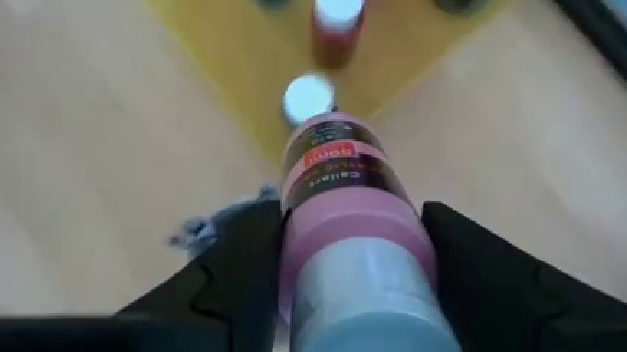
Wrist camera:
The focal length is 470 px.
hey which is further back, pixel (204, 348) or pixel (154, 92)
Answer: Pixel (154, 92) is more distant.
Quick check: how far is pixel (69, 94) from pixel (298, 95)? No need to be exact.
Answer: About 0.21 m, straight-line.
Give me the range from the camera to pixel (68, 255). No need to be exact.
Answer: Somewhere near 0.35 m.
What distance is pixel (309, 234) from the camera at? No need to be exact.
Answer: Close to 0.09 m.
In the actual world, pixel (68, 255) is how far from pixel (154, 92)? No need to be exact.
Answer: Roughly 0.14 m in a straight line.
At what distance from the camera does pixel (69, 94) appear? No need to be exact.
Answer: It's roughly 0.36 m from the lens.
